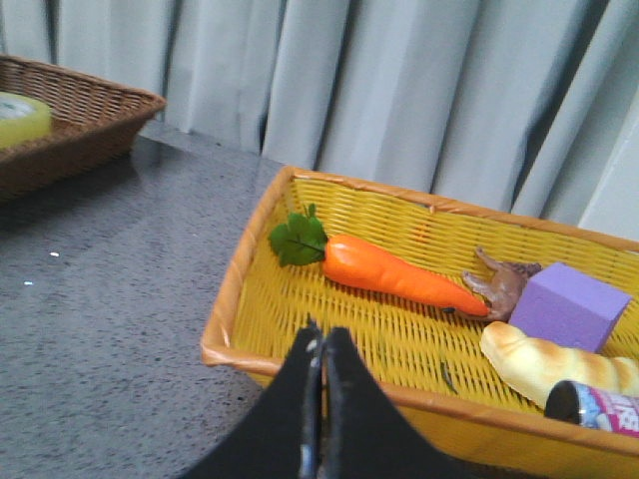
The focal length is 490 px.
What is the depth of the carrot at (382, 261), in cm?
40.3
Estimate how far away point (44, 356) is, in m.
0.29
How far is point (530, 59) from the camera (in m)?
0.56
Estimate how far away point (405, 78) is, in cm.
59.1
